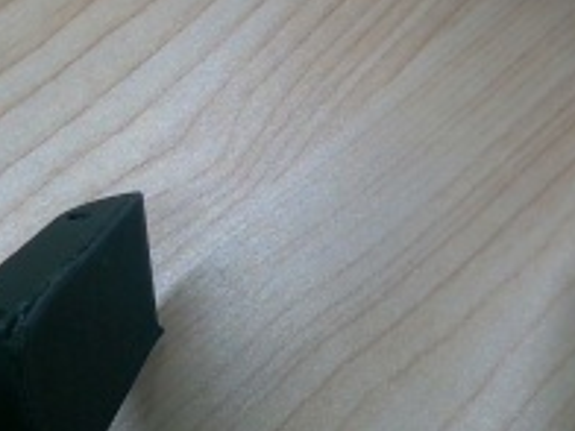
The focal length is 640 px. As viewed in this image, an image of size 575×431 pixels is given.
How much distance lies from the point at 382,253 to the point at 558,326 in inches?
1.21

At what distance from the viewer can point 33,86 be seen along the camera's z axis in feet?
0.42

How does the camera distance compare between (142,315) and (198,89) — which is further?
(198,89)

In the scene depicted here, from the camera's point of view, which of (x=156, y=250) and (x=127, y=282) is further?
(x=156, y=250)

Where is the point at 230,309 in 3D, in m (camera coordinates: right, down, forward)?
(-0.009, 0.015, 0.104)

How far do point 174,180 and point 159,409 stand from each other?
0.04m

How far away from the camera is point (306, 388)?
98 mm

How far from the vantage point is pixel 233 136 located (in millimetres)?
119

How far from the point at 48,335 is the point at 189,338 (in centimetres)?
3.8

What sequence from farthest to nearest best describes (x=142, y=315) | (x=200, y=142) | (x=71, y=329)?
(x=200, y=142)
(x=142, y=315)
(x=71, y=329)

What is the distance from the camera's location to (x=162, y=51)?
0.425 feet

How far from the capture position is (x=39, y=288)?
0.224 feet

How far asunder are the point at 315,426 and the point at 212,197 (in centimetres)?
4.3

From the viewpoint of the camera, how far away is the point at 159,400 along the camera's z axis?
0.10m

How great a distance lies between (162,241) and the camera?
111 mm

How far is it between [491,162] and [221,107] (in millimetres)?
51

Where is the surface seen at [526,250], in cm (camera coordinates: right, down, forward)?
(4.1, 0.6, 10.5)

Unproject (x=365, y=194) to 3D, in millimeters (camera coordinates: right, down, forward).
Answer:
(14, -4, 112)

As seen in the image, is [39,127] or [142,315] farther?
[39,127]

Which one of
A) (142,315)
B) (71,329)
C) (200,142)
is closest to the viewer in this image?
(71,329)

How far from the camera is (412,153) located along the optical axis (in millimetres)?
115

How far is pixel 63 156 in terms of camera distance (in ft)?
0.39

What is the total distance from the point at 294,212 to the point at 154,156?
28 mm
